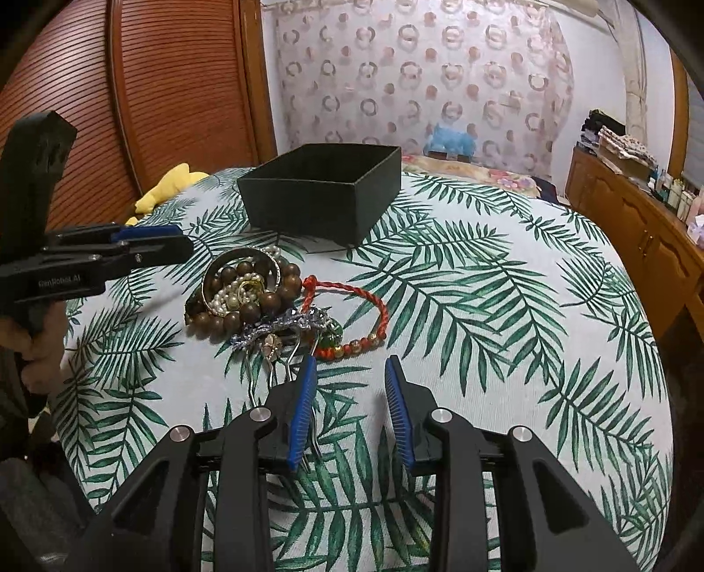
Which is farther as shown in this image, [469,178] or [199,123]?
[469,178]

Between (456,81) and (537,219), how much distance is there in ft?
6.23

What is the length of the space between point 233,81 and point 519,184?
149.8 centimetres

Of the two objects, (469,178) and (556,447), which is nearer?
(556,447)

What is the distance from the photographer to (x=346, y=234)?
0.22 meters

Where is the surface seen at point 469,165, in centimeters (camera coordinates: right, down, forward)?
(62.0, -68.2, 119.6)

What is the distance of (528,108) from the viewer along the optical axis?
1.24 metres

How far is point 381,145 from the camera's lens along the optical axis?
10.55 inches

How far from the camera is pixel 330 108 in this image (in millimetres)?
1798

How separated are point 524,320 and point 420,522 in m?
0.14

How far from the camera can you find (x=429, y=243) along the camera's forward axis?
0.22 meters

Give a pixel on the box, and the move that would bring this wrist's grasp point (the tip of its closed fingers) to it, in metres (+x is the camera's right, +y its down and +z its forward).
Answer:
(326, 198), offset (-0.020, -0.114, 0.075)

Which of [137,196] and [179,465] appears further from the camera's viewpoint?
[137,196]

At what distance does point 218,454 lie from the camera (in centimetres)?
6.2

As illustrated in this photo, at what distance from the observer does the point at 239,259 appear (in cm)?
20.9

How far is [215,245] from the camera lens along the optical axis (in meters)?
0.25

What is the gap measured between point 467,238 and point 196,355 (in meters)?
0.24

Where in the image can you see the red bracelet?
(352, 308)

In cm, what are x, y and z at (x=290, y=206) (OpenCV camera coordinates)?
(-5.2, -7.9, 22.5)
